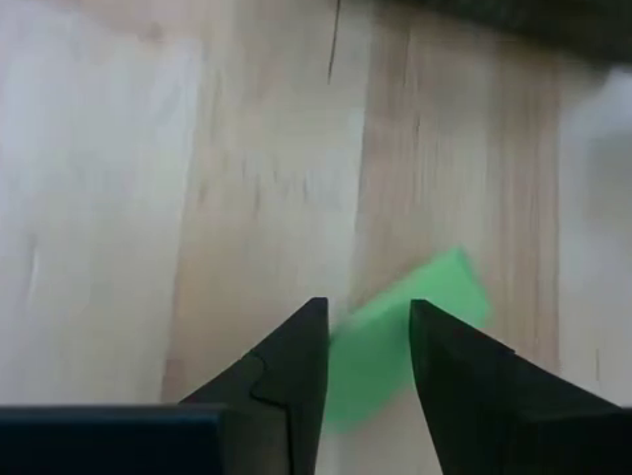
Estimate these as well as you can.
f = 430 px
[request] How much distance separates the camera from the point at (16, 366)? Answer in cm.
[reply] 9.3 cm
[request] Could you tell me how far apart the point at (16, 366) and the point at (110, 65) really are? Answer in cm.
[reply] 7.1 cm
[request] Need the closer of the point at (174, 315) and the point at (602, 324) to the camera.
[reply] the point at (174, 315)
